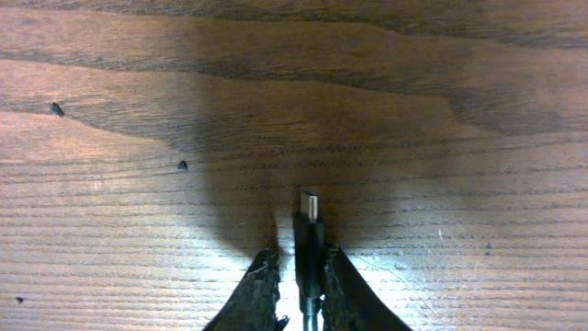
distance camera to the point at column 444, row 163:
8.3 cm
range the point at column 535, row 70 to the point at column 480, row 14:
2.0 cm
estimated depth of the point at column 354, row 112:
8.1 cm
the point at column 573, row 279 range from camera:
9.1 cm
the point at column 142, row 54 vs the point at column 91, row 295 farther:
The point at column 91, row 295
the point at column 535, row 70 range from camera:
7.3 cm
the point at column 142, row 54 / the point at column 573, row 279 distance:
14.3 cm
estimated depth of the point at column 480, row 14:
7.1 cm
